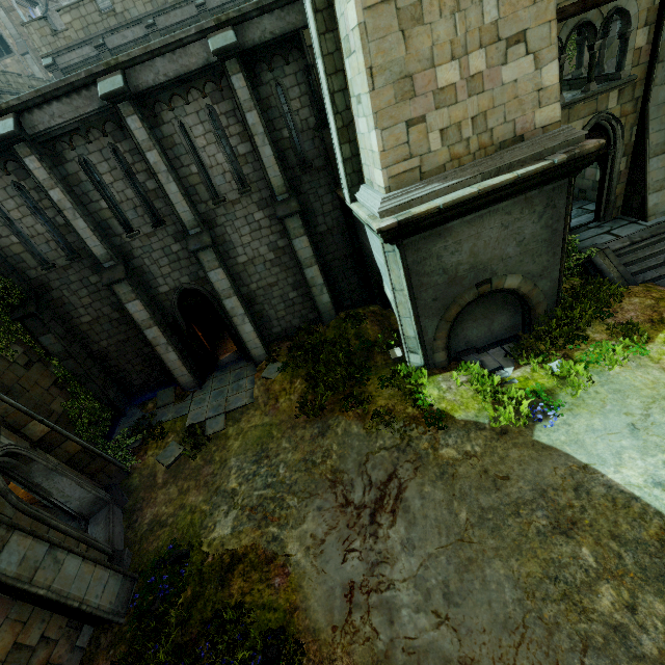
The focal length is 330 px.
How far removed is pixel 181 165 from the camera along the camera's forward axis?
10758 millimetres

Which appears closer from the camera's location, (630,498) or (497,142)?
(630,498)

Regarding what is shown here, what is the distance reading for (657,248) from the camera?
1068cm

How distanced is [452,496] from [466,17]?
32.4 feet

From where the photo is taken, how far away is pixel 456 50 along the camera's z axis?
263 inches

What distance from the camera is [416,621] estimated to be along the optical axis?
237 inches

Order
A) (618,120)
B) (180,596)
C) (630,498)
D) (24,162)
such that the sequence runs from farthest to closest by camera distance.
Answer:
1. (618,120)
2. (24,162)
3. (180,596)
4. (630,498)

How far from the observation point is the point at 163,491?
10562 millimetres

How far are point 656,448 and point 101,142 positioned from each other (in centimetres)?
1616

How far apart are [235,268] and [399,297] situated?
6828 millimetres

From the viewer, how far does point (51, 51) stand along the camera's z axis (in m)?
19.5

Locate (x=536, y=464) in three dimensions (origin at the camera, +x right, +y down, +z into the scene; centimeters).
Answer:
(452, 293, 736)

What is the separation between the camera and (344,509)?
805 cm

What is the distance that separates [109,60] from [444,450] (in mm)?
13461

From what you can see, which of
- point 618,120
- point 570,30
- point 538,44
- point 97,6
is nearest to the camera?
point 538,44

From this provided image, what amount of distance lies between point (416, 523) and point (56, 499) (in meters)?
9.79

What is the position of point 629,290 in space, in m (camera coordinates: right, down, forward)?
(9.10, -1.29, 10.20)

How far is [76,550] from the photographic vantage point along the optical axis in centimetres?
735

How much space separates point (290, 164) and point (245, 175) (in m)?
1.55

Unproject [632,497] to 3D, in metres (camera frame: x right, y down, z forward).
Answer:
(5.67, 3.12, 6.29)

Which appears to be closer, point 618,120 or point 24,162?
point 24,162

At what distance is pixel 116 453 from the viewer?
12.1 meters

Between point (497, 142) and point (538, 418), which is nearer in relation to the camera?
point (497, 142)
